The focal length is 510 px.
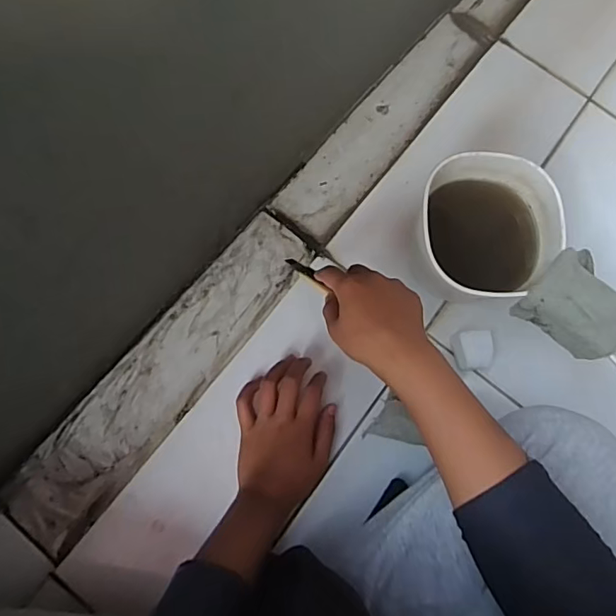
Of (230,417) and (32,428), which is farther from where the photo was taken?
(230,417)

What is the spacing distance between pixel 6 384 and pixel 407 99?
54.1 centimetres

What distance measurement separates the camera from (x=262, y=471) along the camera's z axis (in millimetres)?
506

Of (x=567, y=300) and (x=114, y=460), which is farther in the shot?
(x=114, y=460)

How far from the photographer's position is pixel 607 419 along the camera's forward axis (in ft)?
1.970

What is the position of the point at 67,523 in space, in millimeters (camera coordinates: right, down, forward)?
(-231, 204, 549)

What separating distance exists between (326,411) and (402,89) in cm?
42.3

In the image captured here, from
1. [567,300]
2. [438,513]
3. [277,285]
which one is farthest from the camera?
[277,285]

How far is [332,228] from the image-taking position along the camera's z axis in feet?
1.975

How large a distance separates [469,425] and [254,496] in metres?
0.218

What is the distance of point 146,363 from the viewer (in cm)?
57.6

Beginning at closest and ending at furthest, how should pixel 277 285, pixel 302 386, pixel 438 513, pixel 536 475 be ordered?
pixel 536 475 < pixel 438 513 < pixel 302 386 < pixel 277 285

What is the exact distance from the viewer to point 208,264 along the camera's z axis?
23.40 inches

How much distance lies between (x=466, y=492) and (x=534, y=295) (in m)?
0.196

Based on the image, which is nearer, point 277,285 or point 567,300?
point 567,300

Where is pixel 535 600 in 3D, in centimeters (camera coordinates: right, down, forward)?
(15.0, 18.8, 35.5)

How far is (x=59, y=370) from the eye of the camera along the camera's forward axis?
0.481m

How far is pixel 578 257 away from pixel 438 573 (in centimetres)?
29.9

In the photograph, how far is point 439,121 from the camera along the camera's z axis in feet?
2.014

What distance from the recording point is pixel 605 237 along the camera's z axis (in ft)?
2.021

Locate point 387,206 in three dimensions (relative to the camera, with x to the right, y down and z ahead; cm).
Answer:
(9.7, -12.6, 60.6)

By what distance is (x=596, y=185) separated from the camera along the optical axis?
60.8 cm

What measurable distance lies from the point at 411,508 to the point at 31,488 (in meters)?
0.372
